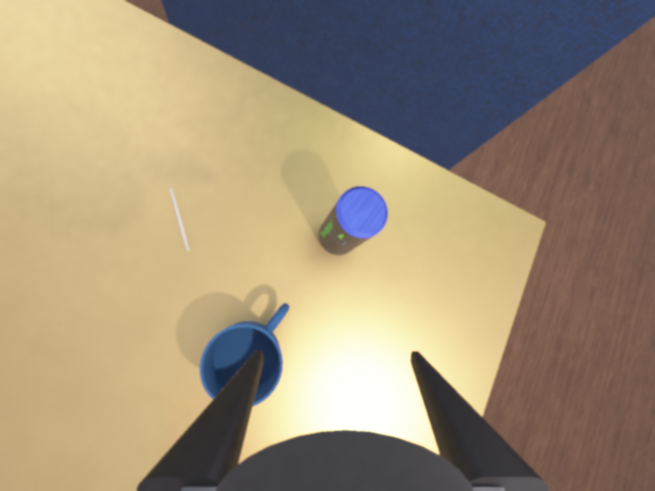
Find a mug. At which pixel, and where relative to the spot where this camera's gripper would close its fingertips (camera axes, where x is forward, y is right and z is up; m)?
(237, 353), offset (0.253, -0.113, -0.075)

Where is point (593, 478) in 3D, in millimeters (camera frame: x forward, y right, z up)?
(1453, 1089, -954)

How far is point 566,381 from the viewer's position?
1.504 metres

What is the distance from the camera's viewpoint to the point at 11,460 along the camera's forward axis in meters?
0.379

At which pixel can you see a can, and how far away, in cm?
(353,220), 34.4 cm

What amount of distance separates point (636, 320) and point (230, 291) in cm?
193.5

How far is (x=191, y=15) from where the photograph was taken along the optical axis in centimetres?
100.2

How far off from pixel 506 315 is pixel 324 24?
0.740 meters

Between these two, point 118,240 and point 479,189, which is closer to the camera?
point 118,240

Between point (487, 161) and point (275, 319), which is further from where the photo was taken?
point (487, 161)

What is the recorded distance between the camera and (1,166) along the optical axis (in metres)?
0.425

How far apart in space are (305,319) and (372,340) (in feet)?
0.300

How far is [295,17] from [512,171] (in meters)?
1.230

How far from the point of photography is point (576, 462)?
1.452 metres

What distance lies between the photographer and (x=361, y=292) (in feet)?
1.545

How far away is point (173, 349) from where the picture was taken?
42.3cm

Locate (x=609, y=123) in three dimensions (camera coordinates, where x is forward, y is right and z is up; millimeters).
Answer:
(1766, 1405, 609)

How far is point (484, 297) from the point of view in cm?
49.8

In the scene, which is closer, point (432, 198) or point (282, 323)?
point (282, 323)
